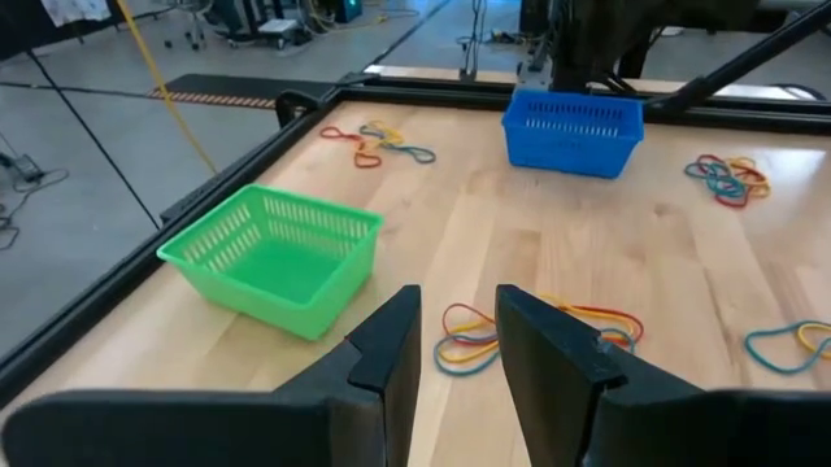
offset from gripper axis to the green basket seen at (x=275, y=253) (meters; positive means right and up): -0.151, -0.099
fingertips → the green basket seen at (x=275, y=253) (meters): 0.335
